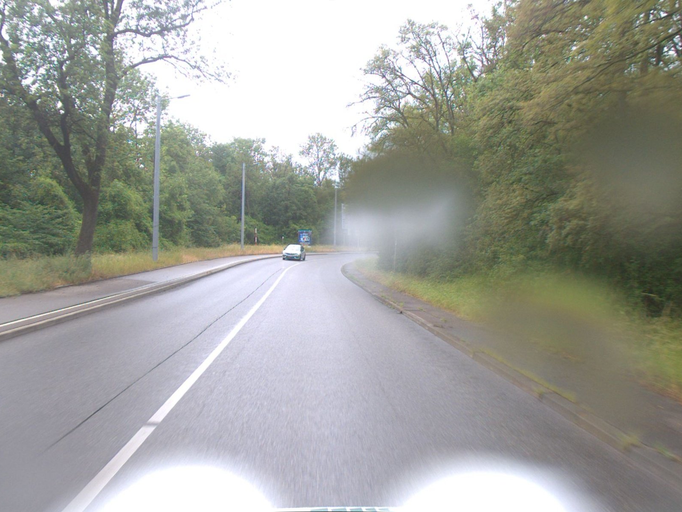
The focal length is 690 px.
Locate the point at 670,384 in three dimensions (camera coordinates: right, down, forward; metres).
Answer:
(3.61, 1.34, 7.63)

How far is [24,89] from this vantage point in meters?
20.6

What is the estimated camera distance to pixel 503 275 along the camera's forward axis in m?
20.0

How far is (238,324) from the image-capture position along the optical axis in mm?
14588

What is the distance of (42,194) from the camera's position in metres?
36.2

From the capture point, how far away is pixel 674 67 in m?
6.34

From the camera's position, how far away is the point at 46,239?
34160 millimetres

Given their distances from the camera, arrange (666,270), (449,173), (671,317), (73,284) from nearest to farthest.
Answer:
1. (671,317)
2. (666,270)
3. (73,284)
4. (449,173)

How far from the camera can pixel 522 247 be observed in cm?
1867

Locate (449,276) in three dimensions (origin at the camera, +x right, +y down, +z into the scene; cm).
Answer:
(471, 85, 2995)

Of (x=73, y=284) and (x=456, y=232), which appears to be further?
(x=456, y=232)

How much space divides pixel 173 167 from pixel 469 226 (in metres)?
49.0

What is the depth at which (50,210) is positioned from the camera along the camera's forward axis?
34.3 meters

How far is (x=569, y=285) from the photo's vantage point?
56.5 ft

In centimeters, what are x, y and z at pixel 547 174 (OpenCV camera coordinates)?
(561, -212, 1884)

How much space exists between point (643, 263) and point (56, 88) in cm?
1708

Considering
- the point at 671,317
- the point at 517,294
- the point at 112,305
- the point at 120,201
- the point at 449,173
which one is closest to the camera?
the point at 671,317

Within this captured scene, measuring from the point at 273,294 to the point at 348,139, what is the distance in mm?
15841

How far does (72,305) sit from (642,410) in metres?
13.4

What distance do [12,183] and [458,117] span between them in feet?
82.4

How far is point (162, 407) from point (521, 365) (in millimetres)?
4721

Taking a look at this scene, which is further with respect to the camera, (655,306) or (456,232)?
(456,232)

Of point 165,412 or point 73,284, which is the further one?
point 73,284
